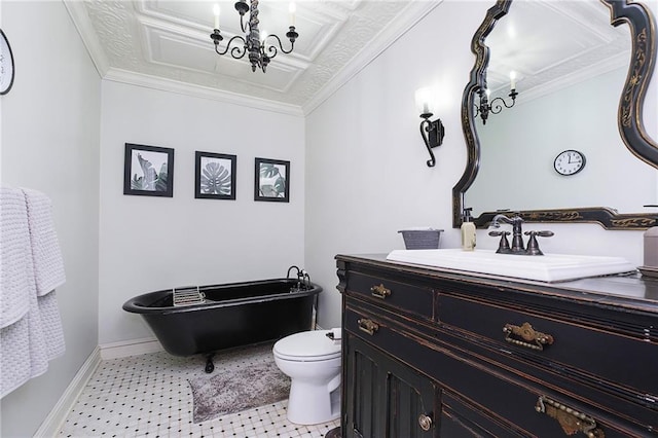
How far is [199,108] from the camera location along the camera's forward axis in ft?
10.4

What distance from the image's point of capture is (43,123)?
1.63 m

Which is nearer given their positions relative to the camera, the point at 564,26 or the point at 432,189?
the point at 564,26

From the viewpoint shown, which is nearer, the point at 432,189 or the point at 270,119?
the point at 432,189

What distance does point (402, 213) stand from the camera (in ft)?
6.79

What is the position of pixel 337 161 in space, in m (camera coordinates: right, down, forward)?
(0.08, -0.54, 2.91)

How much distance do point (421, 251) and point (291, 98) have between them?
267 centimetres

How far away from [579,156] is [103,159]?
3.42 meters

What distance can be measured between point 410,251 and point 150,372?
7.87ft

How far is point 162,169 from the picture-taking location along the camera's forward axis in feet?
9.80

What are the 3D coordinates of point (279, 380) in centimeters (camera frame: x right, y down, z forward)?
(-38, 122, 231)

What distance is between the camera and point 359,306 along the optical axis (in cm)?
146

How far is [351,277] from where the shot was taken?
1.54 m

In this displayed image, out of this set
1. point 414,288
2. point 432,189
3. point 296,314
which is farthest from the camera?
point 296,314

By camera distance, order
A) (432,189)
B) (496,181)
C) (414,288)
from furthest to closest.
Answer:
1. (432,189)
2. (496,181)
3. (414,288)

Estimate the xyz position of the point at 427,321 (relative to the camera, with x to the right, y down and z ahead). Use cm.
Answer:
(34, 35, 106)

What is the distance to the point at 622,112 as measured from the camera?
3.40 ft

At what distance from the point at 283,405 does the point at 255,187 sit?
84.9 inches

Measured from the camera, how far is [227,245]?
3.26m

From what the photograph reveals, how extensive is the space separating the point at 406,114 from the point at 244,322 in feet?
6.60

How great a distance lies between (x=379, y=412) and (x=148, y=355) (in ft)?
8.16

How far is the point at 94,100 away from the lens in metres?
2.57

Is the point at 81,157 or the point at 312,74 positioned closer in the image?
the point at 81,157
